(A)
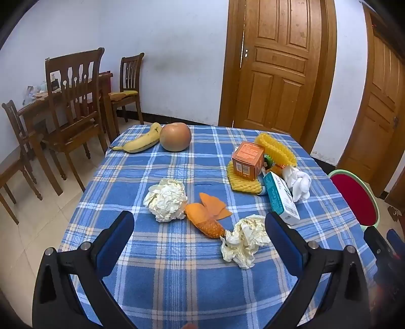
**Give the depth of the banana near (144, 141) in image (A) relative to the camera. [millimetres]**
337

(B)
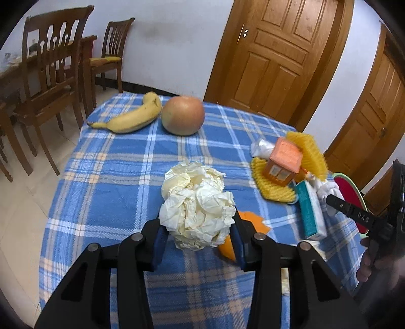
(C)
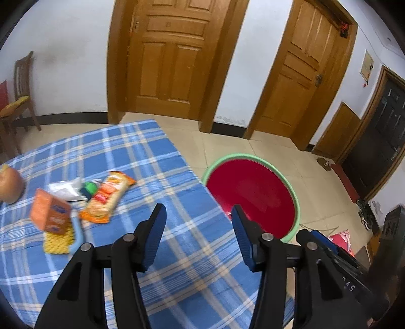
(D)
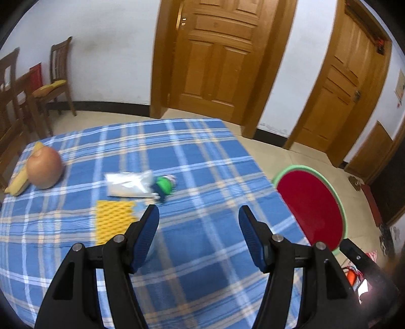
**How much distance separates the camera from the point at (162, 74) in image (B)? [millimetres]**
1323

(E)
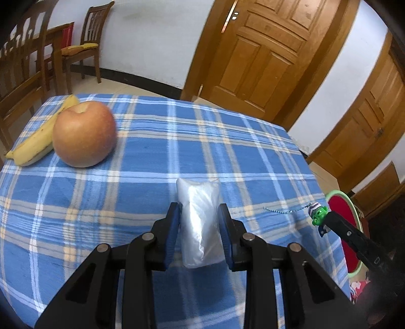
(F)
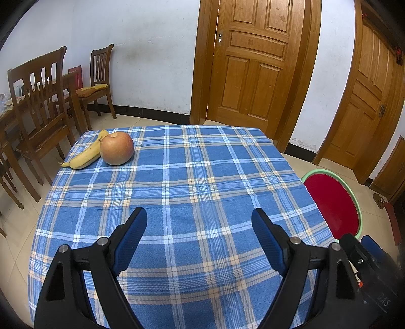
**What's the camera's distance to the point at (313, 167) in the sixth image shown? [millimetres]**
1266

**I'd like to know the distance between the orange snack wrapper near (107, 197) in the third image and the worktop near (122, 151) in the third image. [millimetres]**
130

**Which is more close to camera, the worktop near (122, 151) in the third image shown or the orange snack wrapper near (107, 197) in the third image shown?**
orange snack wrapper

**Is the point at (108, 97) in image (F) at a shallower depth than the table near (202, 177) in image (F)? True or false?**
False.

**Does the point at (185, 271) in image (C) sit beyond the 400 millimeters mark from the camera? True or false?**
False.

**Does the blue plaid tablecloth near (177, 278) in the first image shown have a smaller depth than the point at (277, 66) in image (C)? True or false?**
True.

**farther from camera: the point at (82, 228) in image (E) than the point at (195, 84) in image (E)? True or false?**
False.

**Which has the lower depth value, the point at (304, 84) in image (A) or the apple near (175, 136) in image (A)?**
apple near (175, 136) in image (A)

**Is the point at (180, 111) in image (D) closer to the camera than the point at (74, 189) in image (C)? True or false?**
False.

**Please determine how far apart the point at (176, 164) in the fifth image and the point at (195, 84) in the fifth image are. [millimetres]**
1225

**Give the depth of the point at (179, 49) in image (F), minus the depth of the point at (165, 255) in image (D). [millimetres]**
901

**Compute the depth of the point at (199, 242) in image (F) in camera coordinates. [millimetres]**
198

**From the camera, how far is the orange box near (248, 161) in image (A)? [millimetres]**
245

